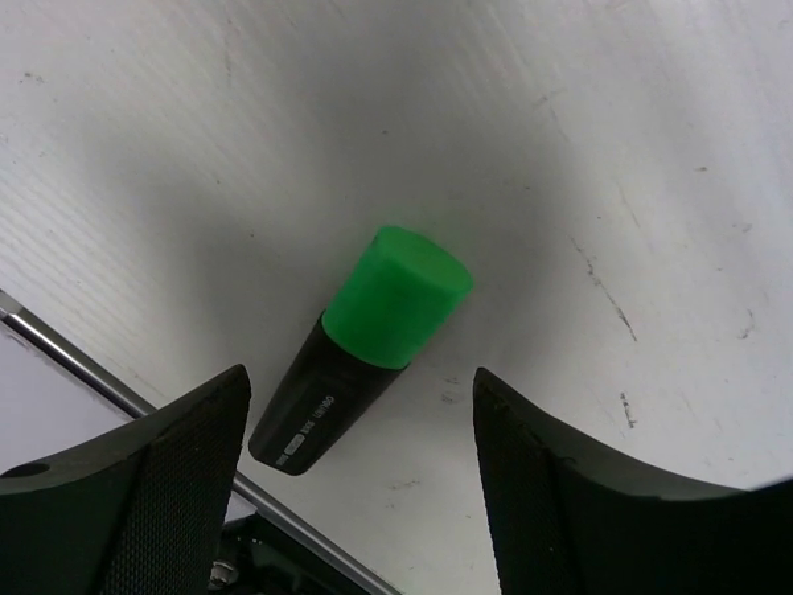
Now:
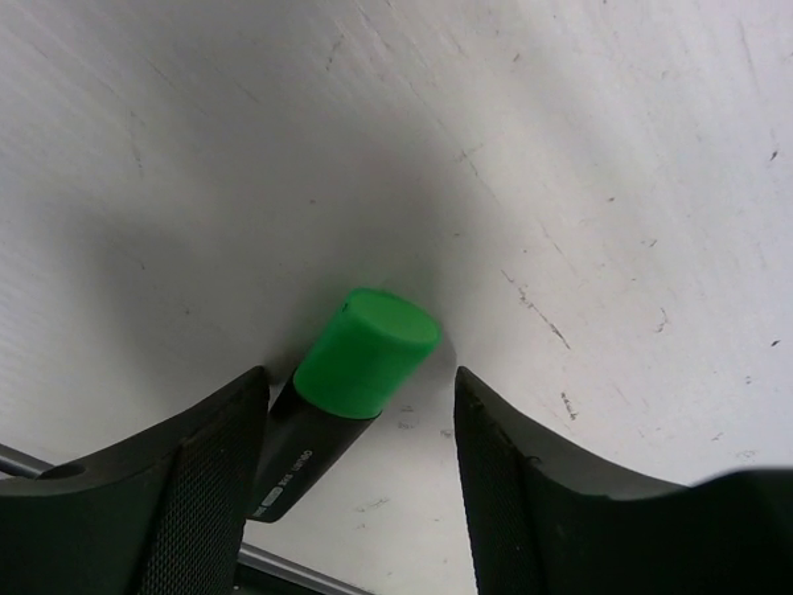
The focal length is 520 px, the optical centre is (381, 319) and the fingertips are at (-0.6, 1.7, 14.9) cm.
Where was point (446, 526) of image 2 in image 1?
[475, 526]
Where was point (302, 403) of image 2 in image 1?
[327, 344]
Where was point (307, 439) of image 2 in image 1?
[329, 385]
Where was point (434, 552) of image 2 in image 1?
[462, 553]
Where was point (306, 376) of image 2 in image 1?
[334, 314]
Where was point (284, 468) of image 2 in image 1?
[306, 414]
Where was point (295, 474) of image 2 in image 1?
[317, 421]
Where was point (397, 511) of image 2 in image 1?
[429, 497]
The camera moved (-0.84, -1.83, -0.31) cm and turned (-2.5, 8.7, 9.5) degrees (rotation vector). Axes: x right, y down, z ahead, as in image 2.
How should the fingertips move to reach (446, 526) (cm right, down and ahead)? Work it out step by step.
Same point in image 1: (475, 526)
Lens distortion: small
Corrected for the turn = (475, 526) rotated by (2.5, -8.7, -9.5) degrees = (424, 485)
Shift in y = 485 - 526 = -41 px
Pixels from centre = 485 - 319 = 166 px
Depth = (focal length · move down - pixels from centre · move ahead) / shift = (520 · (-1.83) - 166 · (-0.31)) / (-41) = (-951.6 - (-51.46)) / (-41) = -900.14 / (-41) = 22.0 cm
Right of the camera = (x - centre x) · depth / focal length = (446 - 381) · 22.0 / 520 = 2.8 cm
Down from the camera = (y - centre y) · depth / focal length = (526 - 319) · 22.0 / 520 = 8.8 cm
From the fingertips = (right, down, depth) - fingertips = (2.8, 8.8, 22.0) - (-0.6, 1.7, 14.9) = (3.4, 7.1, 7.1) cm
If I closed now, would that point be between the fingertips? no
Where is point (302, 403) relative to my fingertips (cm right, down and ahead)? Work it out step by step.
Same point in image 1: (327, 344)
Lens distortion: small
Corrected for the turn = (327, 344) rotated by (2.5, -8.7, -9.5) degrees = (249, 337)
Shift in y = 337 - 403 = -66 px
Pixels from centre = 337 - 319 = 18 px
Depth = (focal length · move down - pixels from centre · move ahead) / shift = (520 · (-1.83) - 18 · (-0.31)) / (-66) = (-951.6 - (-5.58)) / (-66) = -946.02 / (-66) = 14.3 cm
Right of the camera = (x - centre x) · depth / focal length = (302 - 381) · 14.3 / 520 = -2.2 cm
Down from the camera = (y - centre y) · depth / focal length = (403 - 319) · 14.3 / 520 = 2.3 cm
From the fingertips = (right, down, depth) - fingertips = (-2.2, 2.3, 14.3) - (-0.6, 1.7, 14.9) = (-1.6, 0.6, -0.6) cm
If I closed now, would that point be between the fingertips? yes
